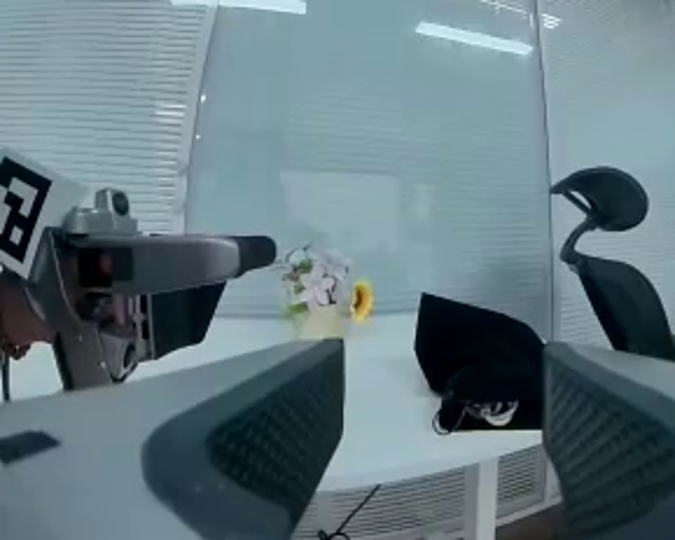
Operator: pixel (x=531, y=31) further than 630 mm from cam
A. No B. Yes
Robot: B
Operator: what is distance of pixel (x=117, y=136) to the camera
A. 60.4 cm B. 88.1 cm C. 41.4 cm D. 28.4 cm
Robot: B
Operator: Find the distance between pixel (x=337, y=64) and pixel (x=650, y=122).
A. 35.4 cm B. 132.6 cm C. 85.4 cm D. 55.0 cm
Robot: B
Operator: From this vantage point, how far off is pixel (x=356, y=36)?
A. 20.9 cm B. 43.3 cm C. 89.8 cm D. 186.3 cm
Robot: C
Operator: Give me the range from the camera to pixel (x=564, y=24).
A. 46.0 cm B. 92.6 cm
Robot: B
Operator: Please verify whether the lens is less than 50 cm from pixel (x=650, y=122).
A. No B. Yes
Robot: A
